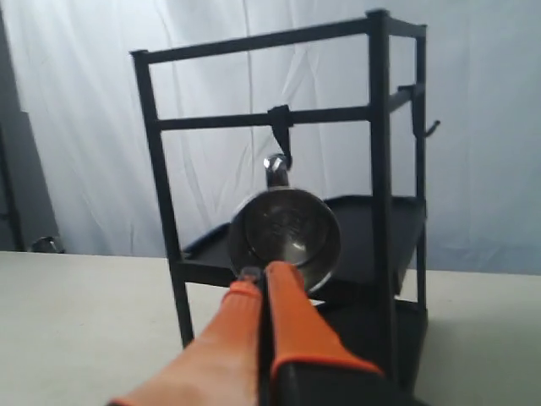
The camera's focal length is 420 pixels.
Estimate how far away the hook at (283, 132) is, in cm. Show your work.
Physical span ≈ 4.5 cm
Edges: (277, 107), (291, 163)
Apparent span = √((291 − 277)² + (163 − 107)²) = 58 px
Depth = focal length × physical span ÷ apparent span = 420 × 4.5 ÷ 58 = 32.6 cm
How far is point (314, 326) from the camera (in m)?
0.084
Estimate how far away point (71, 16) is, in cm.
90.5
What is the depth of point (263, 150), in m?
0.831
